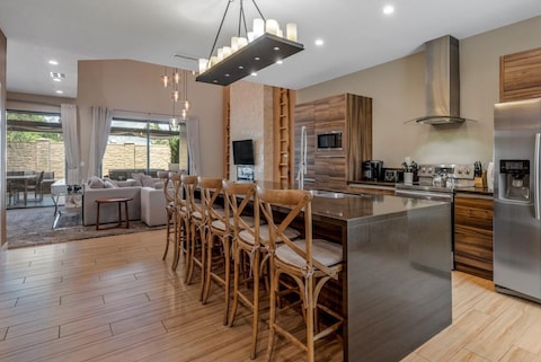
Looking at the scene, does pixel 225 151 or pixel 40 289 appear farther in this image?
pixel 225 151

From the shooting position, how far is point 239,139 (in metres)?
8.97

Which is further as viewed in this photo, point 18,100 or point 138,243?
point 18,100

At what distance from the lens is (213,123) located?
35.0 feet

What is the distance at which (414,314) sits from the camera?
201cm

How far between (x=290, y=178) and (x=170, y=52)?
152 inches

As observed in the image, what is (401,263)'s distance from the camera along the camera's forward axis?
192 cm

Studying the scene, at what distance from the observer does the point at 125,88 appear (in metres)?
9.39

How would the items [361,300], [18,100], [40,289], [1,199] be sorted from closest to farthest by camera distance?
[361,300]
[40,289]
[1,199]
[18,100]

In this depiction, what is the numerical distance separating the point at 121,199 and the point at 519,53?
6552 mm

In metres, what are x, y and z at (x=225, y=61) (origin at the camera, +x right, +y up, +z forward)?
(-0.43, 1.21, 3.07)

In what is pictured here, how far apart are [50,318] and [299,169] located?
401cm

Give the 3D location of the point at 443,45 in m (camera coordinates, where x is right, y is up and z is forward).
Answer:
(2.23, 1.74, 3.61)

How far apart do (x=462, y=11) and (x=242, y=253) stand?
3397 mm

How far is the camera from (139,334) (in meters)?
2.43

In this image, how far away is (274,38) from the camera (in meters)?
2.47

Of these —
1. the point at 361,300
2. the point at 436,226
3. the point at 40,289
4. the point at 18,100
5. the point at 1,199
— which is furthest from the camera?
the point at 18,100

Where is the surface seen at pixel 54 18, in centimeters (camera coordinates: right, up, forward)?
(-235, 180, 356)

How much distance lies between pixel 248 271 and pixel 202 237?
0.65m

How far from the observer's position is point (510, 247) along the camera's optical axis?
2.64 metres

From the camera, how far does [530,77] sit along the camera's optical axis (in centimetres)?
258

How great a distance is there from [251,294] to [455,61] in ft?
12.3

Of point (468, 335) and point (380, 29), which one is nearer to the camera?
point (468, 335)
